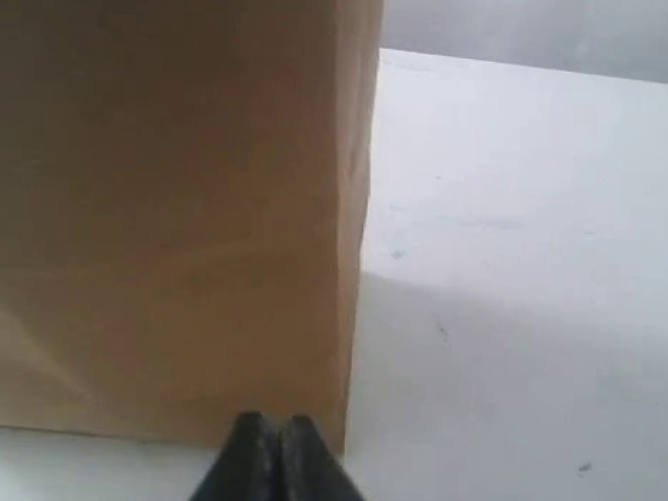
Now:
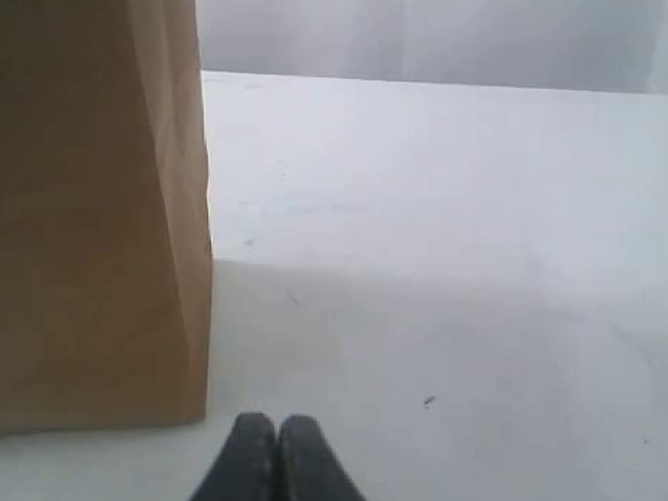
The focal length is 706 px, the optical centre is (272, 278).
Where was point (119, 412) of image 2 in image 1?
hidden
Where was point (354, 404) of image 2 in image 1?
[500, 462]
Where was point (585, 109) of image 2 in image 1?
out of view
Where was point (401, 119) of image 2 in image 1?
[574, 121]
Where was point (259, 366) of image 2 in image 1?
[400, 403]
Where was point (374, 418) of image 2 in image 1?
[521, 482]
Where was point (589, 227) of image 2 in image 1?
out of view
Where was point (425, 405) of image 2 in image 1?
[580, 472]
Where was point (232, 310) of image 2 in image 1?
[375, 334]
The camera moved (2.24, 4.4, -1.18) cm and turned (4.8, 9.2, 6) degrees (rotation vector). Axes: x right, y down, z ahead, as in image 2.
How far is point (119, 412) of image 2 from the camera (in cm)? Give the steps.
Same point in image 1: hidden, so can't triangulate
Depth ~ 32.4 cm
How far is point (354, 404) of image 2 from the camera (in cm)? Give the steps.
Same point in image 1: (500, 462)
Lens distortion: small
With the camera's turn undone = (500, 462) rotated by (-4.8, -9.2, -6) degrees = (404, 499)
Disparity in y = 499 - 404 = 95 px
Pixels from centre = 499 - 278 = 221 px
Depth = (focal length * move down - pixels from centre * move ahead) / disparity = (706 * 4.4 - 221 * (-1.18)) / 95 = (3106.4 - (-260.78)) / 95 = 3367.18 / 95 = 35.4 cm
